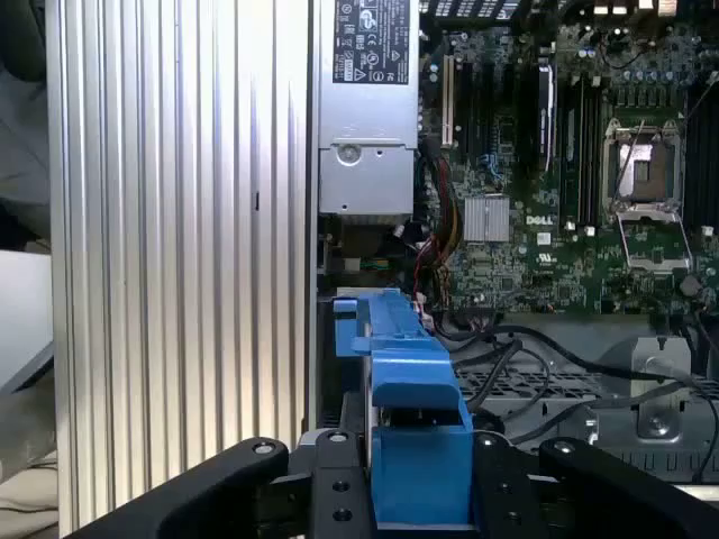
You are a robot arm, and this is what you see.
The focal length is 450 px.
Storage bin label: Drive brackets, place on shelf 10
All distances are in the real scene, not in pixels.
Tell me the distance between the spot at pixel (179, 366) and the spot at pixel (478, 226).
336 millimeters.
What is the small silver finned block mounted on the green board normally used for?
Dissipating heat from a chip
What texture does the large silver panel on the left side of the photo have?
The panel has a series of straight, parallel ridges running from top to bottom.
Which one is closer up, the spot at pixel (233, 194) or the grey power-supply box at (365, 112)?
The grey power-supply box at (365, 112).
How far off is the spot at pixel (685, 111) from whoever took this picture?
435 millimeters.
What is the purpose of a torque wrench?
A torque wrench is used to tighten a fastener to a specified torque.
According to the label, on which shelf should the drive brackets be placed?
The drive brackets should be placed on shelf 10.
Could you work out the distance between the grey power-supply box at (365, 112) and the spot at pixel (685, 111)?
354 millimeters.
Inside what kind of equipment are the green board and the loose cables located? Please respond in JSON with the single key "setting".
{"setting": "an opened computer case"}
